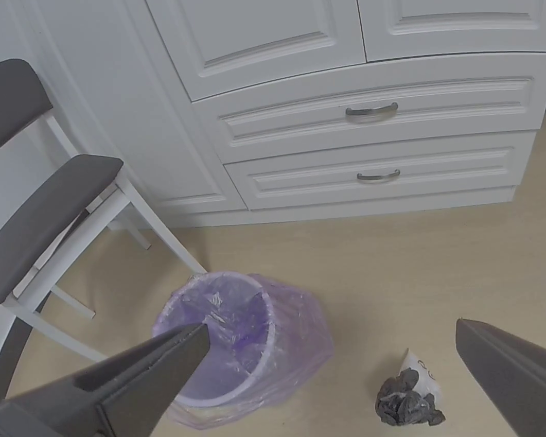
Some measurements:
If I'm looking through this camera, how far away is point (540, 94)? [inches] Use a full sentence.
Looking through the camera, point (540, 94) is about 13.2 inches away.

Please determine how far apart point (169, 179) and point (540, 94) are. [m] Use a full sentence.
Between point (169, 179) and point (540, 94), the distance is 0.995 metres.

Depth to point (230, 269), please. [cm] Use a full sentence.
The distance between the lens and point (230, 269) is 81.1 centimetres.

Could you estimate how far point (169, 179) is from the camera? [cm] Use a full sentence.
Seen from the camera, point (169, 179) lies at a depth of 81.7 centimetres.

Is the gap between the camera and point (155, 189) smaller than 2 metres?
Yes.

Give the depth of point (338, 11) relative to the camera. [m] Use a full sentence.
From the viewpoint of this photo, point (338, 11) is 0.372 metres away.

